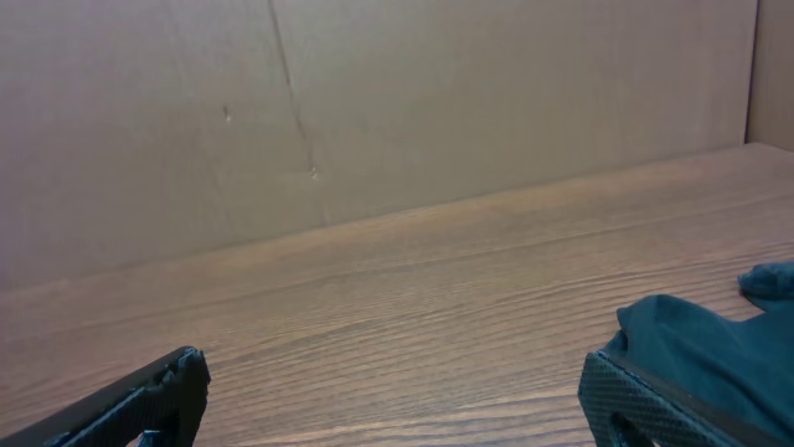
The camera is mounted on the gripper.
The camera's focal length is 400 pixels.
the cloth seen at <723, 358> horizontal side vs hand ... right
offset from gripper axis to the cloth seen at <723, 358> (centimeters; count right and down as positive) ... 21.3, 11.6
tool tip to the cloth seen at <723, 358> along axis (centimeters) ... 12.8
